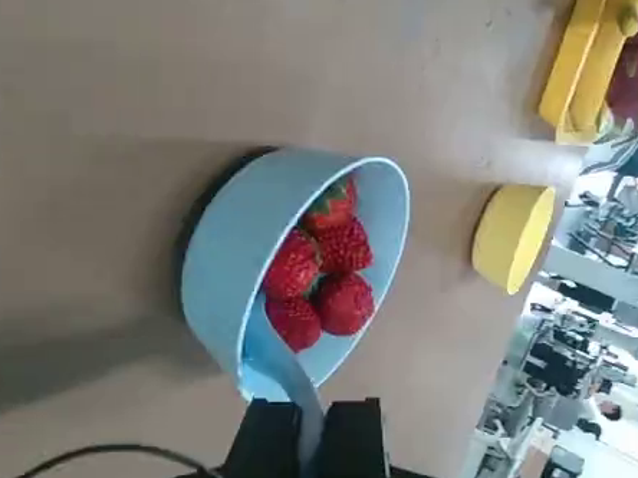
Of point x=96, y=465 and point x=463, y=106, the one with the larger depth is point x=463, y=106.
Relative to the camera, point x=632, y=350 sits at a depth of 88.6 inches.
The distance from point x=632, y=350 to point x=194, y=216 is 98.1 inches.
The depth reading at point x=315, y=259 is 9.6 inches.
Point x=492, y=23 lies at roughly 15.6 inches from the camera.
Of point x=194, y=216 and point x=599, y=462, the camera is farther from point x=599, y=462.
